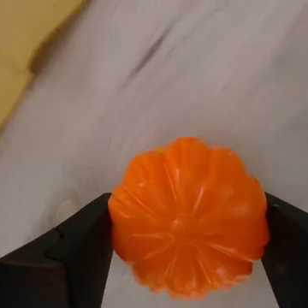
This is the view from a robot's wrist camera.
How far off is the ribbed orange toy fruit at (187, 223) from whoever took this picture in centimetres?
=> About 7.5 cm.
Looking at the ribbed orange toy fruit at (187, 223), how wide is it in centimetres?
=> About 4.8 cm.
